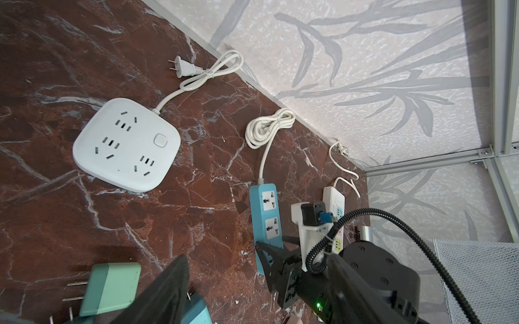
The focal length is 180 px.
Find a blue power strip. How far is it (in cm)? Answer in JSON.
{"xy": [262, 193], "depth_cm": 34.1}
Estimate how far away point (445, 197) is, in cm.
65.0
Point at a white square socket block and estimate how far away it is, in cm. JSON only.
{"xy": [127, 144], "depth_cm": 22.8}
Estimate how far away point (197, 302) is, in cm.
24.9
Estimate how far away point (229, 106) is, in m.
0.383
